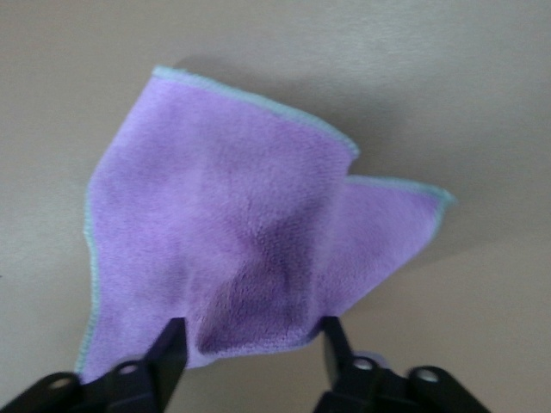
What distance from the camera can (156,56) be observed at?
0.565ft

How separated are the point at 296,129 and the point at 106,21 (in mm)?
115

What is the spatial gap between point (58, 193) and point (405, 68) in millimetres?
209

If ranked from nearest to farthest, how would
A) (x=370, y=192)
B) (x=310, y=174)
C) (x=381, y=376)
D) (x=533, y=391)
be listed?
(x=381, y=376), (x=310, y=174), (x=370, y=192), (x=533, y=391)

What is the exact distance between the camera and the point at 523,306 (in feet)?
0.630

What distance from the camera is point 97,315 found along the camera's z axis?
212mm

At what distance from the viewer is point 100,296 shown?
208 millimetres

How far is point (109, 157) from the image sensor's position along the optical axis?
0.580ft

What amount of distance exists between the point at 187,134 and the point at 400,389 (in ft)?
0.459

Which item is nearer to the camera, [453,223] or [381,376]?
[381,376]

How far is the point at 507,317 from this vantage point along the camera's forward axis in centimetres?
19.5

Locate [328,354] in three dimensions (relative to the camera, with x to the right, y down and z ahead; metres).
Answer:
(0.021, 0.060, 0.136)

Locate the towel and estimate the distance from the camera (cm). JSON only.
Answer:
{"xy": [241, 233], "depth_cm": 15.4}

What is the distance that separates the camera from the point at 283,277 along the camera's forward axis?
0.482 feet

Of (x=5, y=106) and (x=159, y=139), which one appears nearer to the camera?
(x=159, y=139)

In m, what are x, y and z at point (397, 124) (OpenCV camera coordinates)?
(0.061, -0.043, 0.170)

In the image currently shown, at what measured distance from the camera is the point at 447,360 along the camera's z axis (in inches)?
8.21

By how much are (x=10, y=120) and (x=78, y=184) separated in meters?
0.052
